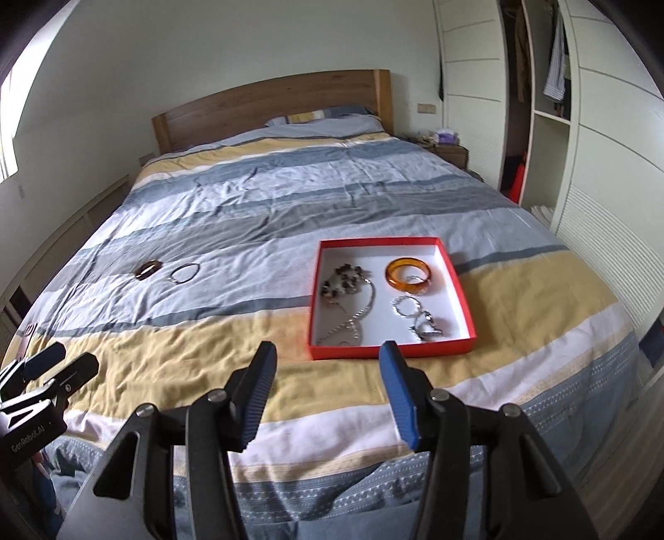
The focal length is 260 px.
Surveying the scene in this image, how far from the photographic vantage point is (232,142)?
1363mm

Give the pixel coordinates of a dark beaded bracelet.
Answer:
(345, 281)

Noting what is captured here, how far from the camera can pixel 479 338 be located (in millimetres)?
288

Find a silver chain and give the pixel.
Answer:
[350, 322]

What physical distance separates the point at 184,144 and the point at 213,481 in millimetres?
2166

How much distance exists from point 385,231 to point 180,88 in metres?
2.013

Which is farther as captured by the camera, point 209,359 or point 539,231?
point 539,231

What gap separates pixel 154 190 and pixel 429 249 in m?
1.367

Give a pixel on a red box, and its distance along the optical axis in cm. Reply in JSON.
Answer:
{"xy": [352, 352], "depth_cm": 28.2}

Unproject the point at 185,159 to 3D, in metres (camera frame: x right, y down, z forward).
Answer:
(-0.907, -0.758, 1.299)

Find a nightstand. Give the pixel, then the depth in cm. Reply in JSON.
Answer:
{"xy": [450, 152], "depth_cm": 153.4}

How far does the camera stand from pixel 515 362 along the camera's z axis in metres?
0.245

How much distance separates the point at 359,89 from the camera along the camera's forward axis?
4.860 ft

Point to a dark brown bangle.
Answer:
(147, 269)

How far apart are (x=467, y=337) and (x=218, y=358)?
1.067ft

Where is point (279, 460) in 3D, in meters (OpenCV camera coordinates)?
(-0.048, 0.180, 0.205)

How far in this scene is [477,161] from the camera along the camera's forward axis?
4.766 ft

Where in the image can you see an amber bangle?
[408, 271]

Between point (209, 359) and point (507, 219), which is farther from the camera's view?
point (507, 219)

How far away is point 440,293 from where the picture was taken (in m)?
0.362

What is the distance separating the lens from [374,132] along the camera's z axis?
1404mm

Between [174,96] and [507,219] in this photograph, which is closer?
[507,219]

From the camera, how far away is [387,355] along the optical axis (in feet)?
0.355
